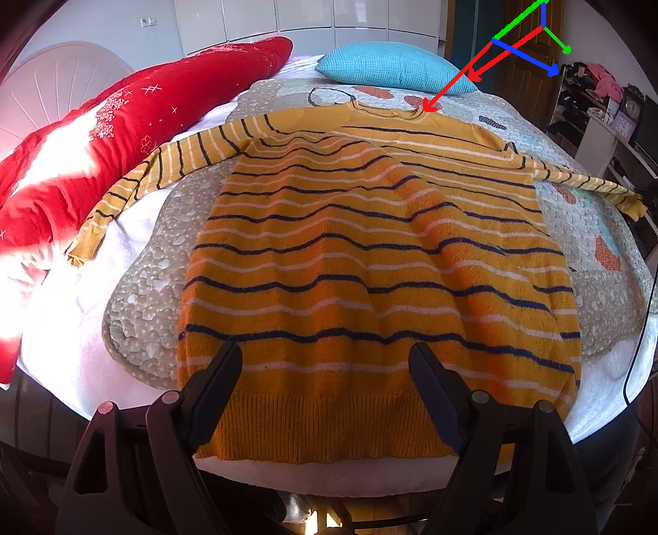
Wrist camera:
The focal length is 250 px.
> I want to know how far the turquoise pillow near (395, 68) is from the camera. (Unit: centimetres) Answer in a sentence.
It's 45.7 cm away.
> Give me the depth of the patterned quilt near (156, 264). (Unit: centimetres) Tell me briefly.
Somewhere near 20.8 cm.
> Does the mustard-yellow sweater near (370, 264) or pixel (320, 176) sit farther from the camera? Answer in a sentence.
It would be pixel (320, 176).
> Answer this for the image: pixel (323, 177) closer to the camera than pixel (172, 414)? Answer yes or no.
No.
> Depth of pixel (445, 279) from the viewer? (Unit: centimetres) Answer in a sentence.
It's roughly 17.3 cm from the lens.
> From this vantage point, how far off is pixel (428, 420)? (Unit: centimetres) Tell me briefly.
Maybe 12.0 cm.
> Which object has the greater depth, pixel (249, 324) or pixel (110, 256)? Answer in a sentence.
My answer is pixel (110, 256).
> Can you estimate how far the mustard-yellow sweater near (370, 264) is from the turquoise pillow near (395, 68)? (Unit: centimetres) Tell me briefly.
59.2 cm
